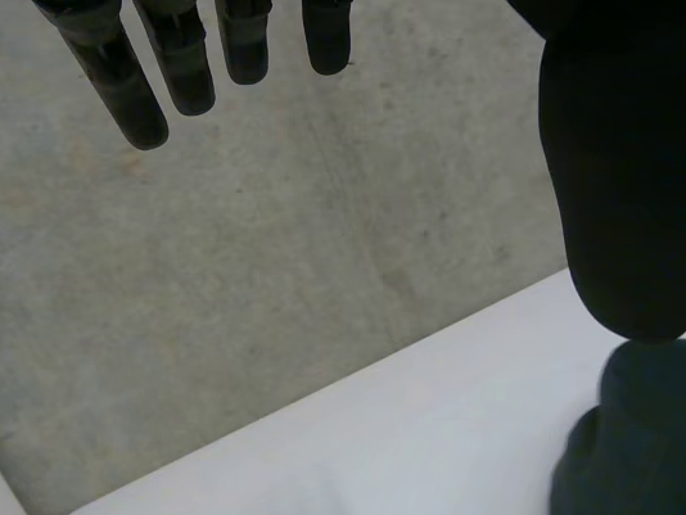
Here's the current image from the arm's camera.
Query: Which is the more distant of pixel x=463, y=430 and pixel x=171, y=111?
Result: pixel x=171, y=111
Query: distance from camera to pixel x=31, y=62 (inches)? Number only.
Result: 24.0
Query: Compute the depth of pixel x=126, y=326 in camera coordinates. (in inches) Number only.
Result: 27.0
Query: How far is pixel x=549, y=475 from where the picture was taken (inches)? Number only.
Result: 18.0
Query: Check: pixel x=90, y=484 nearer than 20 inches to camera? Return a boolean.
Result: False
Query: Estimate the camera's range to pixel x=283, y=279. (in inches) Number only.
Result: 28.9
